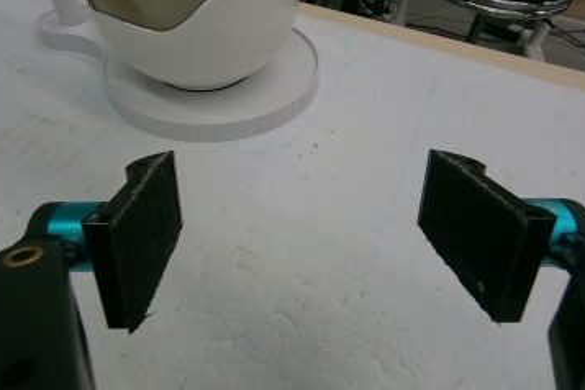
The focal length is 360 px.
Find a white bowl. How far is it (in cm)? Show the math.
Location: (204, 54)
Edge pixels: (107, 43), (282, 43)
Span in the image = 282 - 107 = 175 px
Actual span ≈ 10.9 cm
Distance = focal length × actual span / span in the image = 360 × 10.9 / 175 = 22.4 cm
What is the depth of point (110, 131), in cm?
24.0
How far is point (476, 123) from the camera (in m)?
0.257
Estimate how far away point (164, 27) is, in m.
0.189
